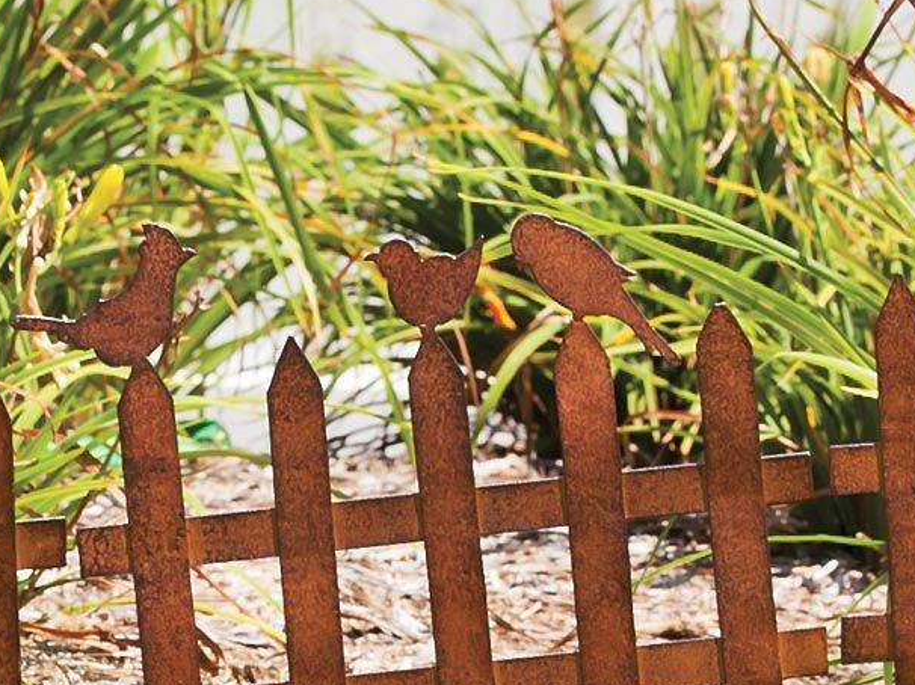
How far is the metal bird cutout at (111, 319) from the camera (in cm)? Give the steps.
Opposite edges: (26, 331), (170, 230)
True size: about 27.0 cm
Size in pixels = sqrt((170 - 26)^2 + (331 - 230)^2) = 176 px
Focal length: about 3620 px
Depth = focal length * true size / size in pixels = 3620 * 27.0 / 176 = 555.3 cm
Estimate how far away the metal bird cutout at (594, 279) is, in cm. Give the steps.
Opposite edges: (516, 219), (677, 361)
True size: about 33.3 cm
Size in pixels = sqrt((677 - 516)^2 + (361 - 219)^2) = 215 px
Depth = focal length * true size / size in pixels = 3620 * 33.3 / 215 = 560.7 cm
